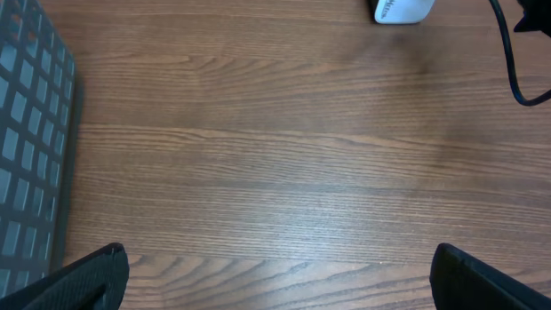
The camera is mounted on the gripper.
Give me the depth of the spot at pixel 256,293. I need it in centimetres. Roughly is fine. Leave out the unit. 31
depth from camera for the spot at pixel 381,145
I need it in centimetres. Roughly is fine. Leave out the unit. 38
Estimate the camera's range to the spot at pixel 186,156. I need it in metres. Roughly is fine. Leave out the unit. 0.37
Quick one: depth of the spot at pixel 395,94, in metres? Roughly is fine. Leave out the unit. 0.42
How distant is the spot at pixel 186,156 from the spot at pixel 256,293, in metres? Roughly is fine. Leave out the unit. 0.18
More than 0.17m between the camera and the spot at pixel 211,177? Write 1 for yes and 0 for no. 1
